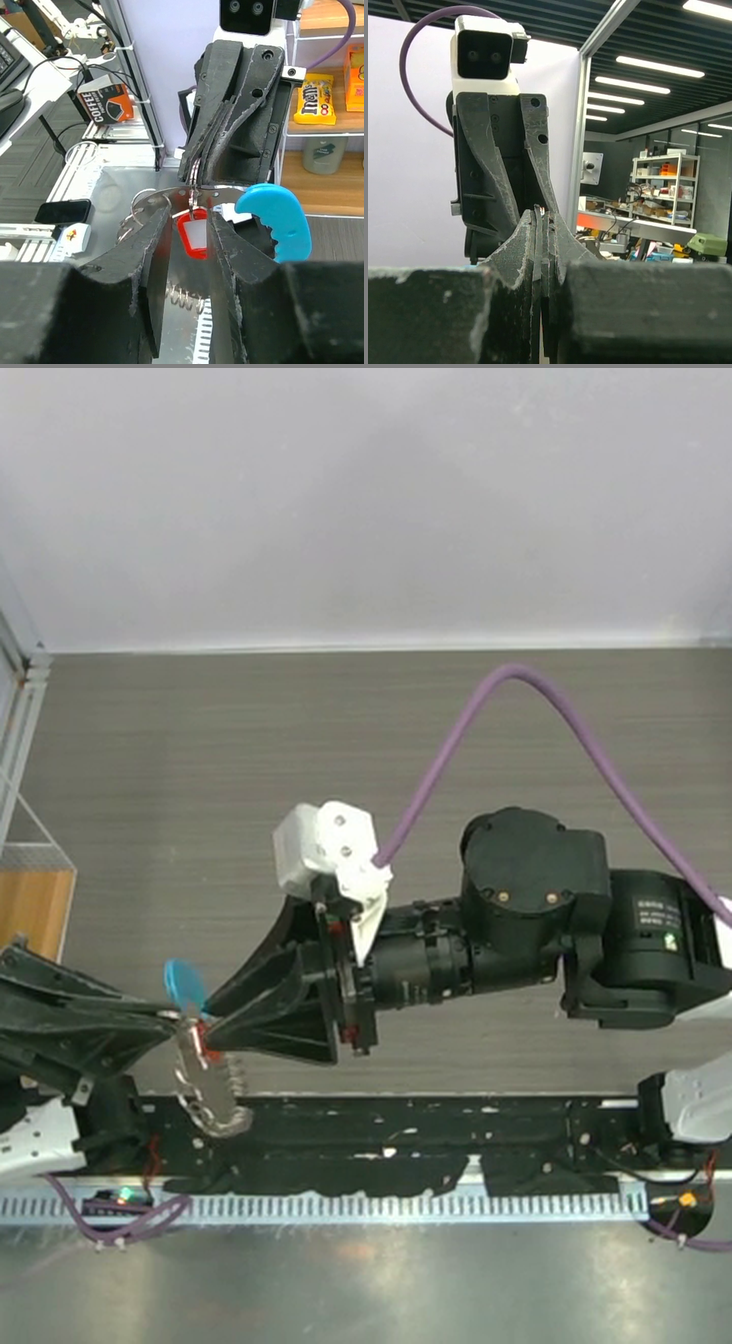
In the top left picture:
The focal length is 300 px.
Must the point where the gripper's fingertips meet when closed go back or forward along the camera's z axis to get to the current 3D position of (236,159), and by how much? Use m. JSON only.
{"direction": "forward", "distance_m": 0.063}

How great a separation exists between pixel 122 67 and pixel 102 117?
370mm

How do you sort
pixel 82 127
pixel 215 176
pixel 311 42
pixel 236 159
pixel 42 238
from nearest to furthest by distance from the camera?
1. pixel 215 176
2. pixel 236 159
3. pixel 311 42
4. pixel 42 238
5. pixel 82 127

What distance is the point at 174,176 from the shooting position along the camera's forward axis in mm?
803

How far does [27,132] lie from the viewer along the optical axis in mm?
2420

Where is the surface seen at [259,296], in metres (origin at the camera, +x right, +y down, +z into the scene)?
(0.012, 0.018, 0.046)

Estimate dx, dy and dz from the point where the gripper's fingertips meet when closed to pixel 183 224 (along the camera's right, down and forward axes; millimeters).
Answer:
(-2, 4, 8)

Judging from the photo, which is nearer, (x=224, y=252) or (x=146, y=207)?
(x=224, y=252)

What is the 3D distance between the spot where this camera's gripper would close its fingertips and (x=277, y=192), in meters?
0.051

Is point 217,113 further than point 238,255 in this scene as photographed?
Yes

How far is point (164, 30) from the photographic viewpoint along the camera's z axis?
0.585m

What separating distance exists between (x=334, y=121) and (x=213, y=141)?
1.290 ft

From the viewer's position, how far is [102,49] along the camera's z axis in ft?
3.616

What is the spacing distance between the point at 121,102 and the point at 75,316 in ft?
3.132

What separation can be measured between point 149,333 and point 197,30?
0.600 metres

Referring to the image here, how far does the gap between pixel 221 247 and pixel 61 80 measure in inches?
16.84

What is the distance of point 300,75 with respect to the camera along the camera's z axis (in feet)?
0.711

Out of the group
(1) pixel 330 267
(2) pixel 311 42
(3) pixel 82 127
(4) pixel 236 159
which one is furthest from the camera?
(3) pixel 82 127

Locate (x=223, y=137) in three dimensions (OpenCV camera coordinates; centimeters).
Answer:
(2.4, -2.5, 16.9)

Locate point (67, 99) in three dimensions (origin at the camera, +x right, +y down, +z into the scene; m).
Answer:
(-0.984, -0.718, 2.589)

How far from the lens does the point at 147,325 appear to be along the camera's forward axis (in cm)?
7.7

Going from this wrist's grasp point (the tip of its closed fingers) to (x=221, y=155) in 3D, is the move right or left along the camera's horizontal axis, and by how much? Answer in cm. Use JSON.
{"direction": "right", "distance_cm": 2.0}

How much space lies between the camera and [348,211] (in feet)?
2.089

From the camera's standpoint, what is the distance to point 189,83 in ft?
2.198

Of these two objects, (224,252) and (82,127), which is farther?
(82,127)

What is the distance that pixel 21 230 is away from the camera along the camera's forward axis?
74.6 centimetres
